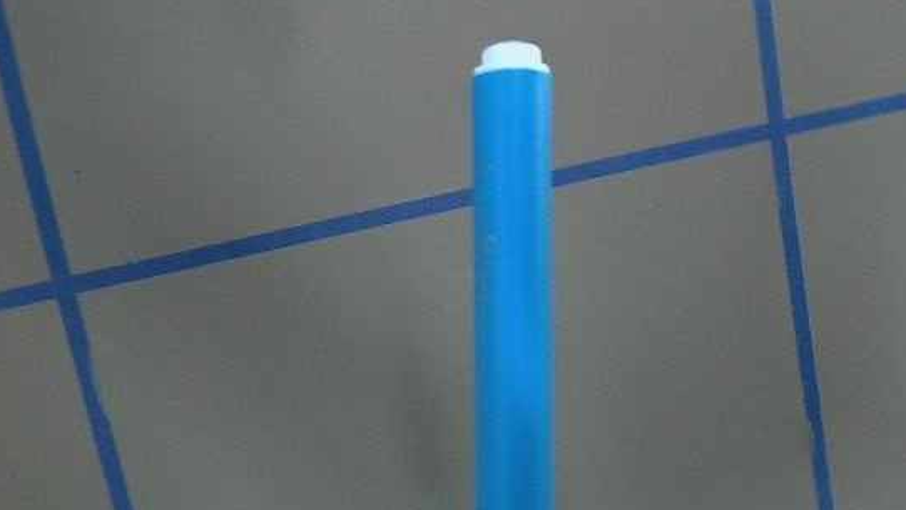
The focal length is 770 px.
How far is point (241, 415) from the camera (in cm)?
42.2
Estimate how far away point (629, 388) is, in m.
0.45
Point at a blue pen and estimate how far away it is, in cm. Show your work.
Location: (512, 79)
Opposite edges: (474, 320), (550, 320)
Size in pixels = 550 - 474 = 76 px
Real size ≈ 1.4 cm
Depth = focal length * real size / size in pixels = 770 * 1.4 / 76 = 14.2 cm
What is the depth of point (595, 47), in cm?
42.3
